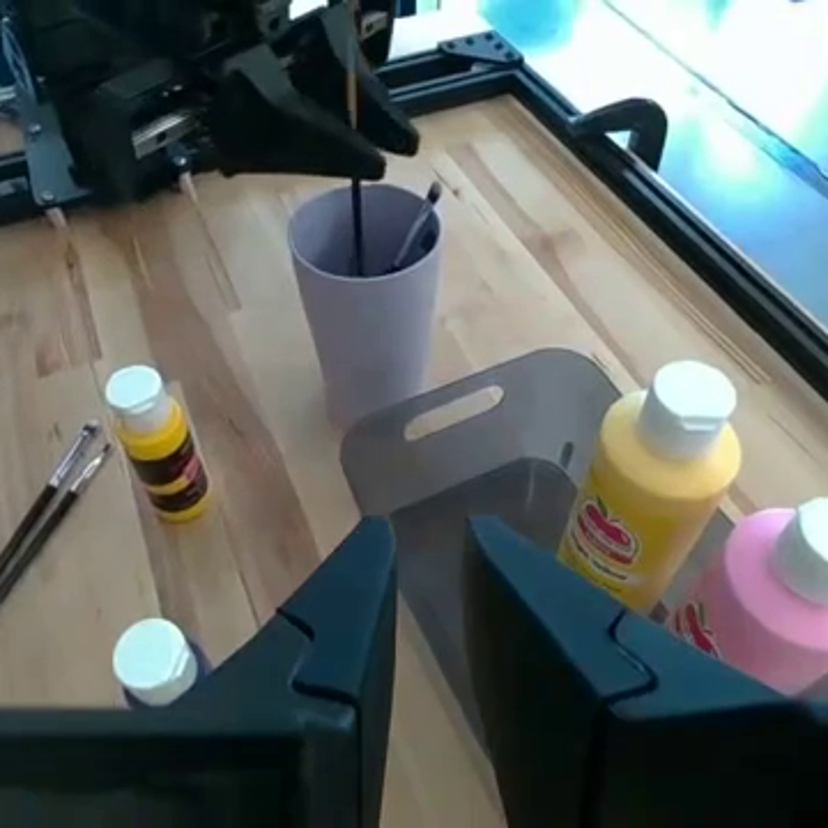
Which of the yellow bottle seen at (665, 461) or the purple cup seen at (369, 311) would a right-to-left scan of the image pass over second?

the purple cup

Going from the bottom of the image toward the top, which do you get to later: the purple cup seen at (369, 311) or the yellow bottle seen at (665, 461)?

the purple cup

In image pixel coordinates, with x growing rightward, does the purple cup seen at (369, 311) have a larger x value than the yellow bottle seen at (665, 461)?

no

Going from the top of the image toward the bottom, which do you get to later: the yellow bottle seen at (665, 461) or the purple cup seen at (369, 311)?

the yellow bottle

